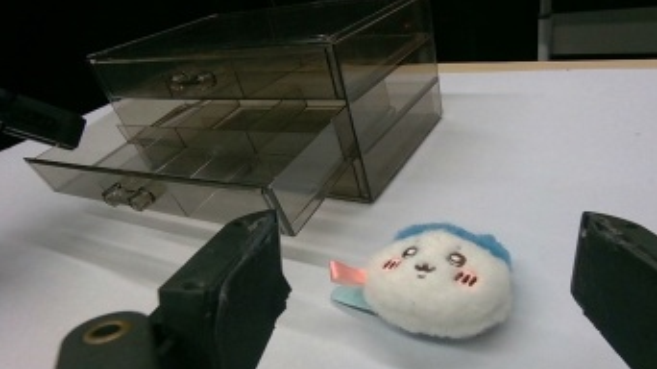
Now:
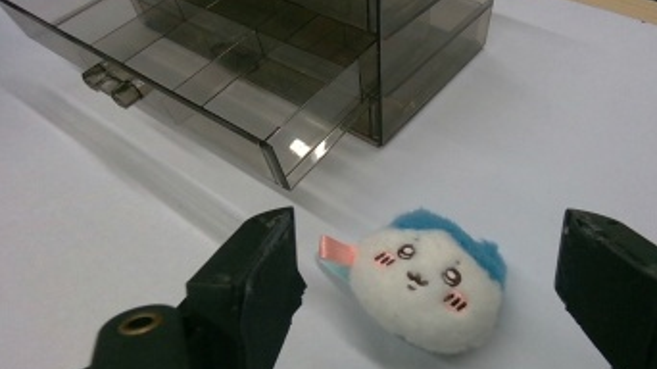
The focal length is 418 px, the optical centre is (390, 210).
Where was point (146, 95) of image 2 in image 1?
[159, 196]
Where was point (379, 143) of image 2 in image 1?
[369, 199]
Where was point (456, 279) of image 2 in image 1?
[461, 261]
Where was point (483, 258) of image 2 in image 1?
[481, 241]
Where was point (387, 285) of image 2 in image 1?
[398, 279]
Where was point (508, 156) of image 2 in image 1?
[486, 182]
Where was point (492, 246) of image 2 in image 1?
[490, 236]
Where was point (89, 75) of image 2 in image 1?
[108, 193]
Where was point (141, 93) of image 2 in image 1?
[153, 195]
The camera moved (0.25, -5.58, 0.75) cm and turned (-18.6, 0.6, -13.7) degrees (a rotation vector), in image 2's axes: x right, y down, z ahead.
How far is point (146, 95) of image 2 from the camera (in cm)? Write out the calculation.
Match in image 1: (159, 196)
Lens distortion: small
Without the rotation = (159, 196) rotated by (18.6, -0.6, 13.7) degrees = (160, -8)
Disparity in y = -8 − 95 = -103 px
Pixels from centre = -8 − 210 = -218 px
Depth = (focal length × move down − pixels from centre × move ahead) / disparity = (418 × (-5.58) − (-218) × 0.75) / (-103) = (-2332.44 − (-163.5)) / (-103) = -2168.94 / (-103) = 21.1 cm
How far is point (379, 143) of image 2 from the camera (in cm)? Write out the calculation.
Match in image 1: (369, 199)
Lens distortion: small
Without the rotation = (369, 199) rotated by (18.6, -0.6, 13.7) degrees = (384, 53)
Disparity in y = 53 − 143 = -90 px
Pixels from centre = 53 − 210 = -157 px
Depth = (focal length × move down − pixels from centre × move ahead) / disparity = (418 × (-5.58) − (-157) × 0.75) / (-90) = (-2332.44 − (-117.75)) / (-90) = -2214.69 / (-90) = 24.6 cm
